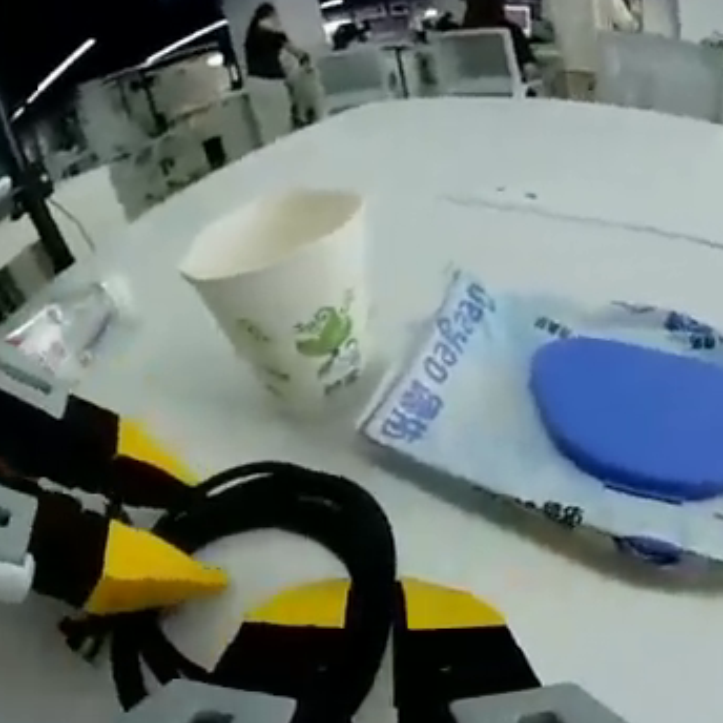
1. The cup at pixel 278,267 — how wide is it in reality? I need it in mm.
60 millimetres.
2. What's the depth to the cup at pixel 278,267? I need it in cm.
13.5 centimetres.
